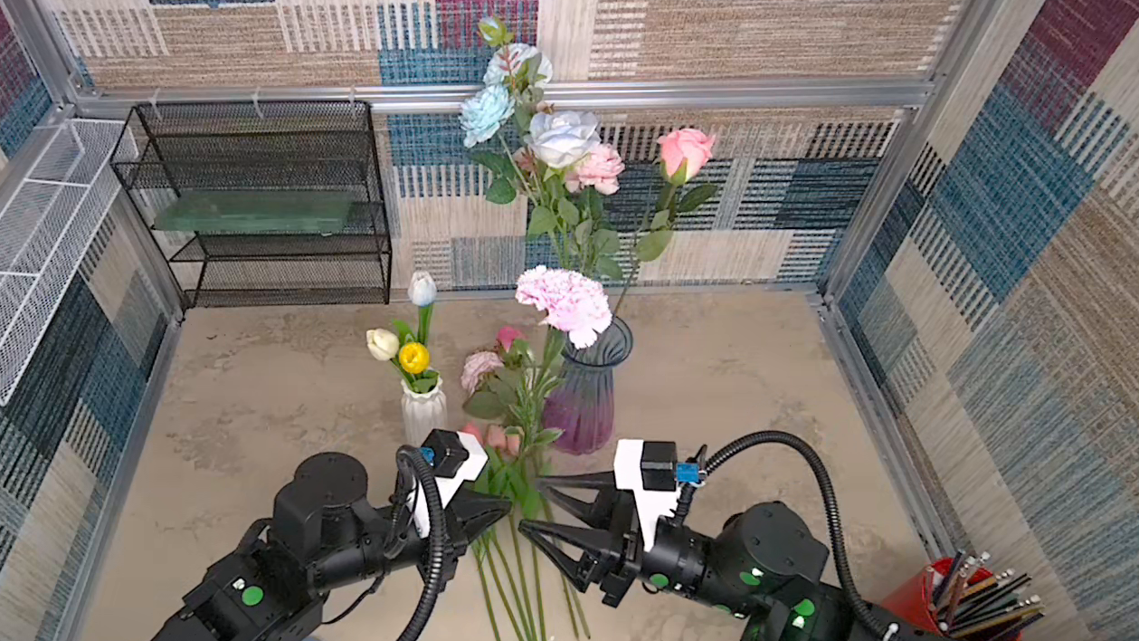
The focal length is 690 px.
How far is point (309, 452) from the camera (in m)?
1.04
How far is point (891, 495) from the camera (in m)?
0.98
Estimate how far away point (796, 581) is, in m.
0.51
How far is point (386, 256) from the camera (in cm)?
117.1
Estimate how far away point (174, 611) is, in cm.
51.0
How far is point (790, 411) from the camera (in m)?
1.07
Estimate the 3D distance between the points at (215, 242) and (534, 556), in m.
0.74
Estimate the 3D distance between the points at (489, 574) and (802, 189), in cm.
79.2
